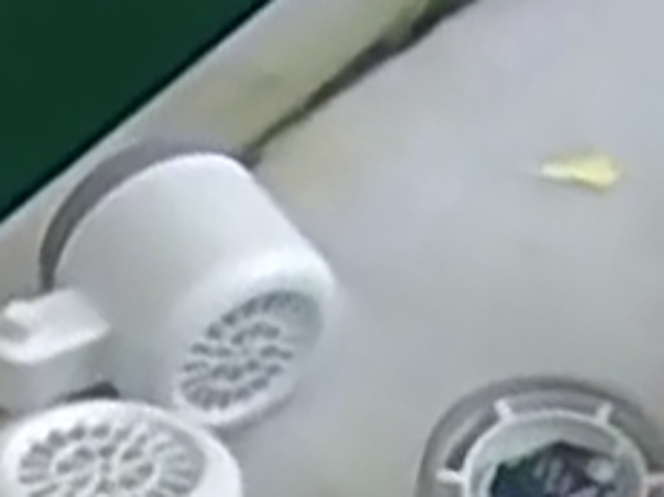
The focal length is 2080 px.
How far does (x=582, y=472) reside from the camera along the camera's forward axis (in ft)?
1.457

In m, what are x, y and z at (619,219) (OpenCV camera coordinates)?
(0.079, -0.008, 0.569)

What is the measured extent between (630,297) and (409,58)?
12.0cm

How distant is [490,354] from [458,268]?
29 mm

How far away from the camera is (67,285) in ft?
1.668

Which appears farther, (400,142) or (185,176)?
(400,142)

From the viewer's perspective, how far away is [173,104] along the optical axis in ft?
2.083

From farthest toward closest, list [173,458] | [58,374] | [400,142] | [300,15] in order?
[300,15], [400,142], [58,374], [173,458]

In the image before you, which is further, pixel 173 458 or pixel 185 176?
pixel 185 176

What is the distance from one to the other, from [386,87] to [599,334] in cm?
11.2

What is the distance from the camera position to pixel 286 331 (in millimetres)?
506

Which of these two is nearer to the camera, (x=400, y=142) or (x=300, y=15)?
(x=400, y=142)

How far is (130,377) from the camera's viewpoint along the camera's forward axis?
499 millimetres

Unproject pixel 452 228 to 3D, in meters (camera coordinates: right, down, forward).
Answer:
(0.033, -0.005, 0.565)

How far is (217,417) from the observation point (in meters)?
0.509

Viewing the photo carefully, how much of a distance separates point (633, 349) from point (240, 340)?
10.8 cm

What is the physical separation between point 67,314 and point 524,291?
127 millimetres

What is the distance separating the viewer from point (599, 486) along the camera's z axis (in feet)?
1.448

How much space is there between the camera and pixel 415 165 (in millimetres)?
587

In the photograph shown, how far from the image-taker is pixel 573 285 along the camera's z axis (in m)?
0.551

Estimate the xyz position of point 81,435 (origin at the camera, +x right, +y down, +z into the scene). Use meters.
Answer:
(-0.052, 0.039, 0.443)

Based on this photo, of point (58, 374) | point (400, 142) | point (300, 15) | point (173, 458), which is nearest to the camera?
point (173, 458)

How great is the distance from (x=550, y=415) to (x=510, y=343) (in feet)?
0.294
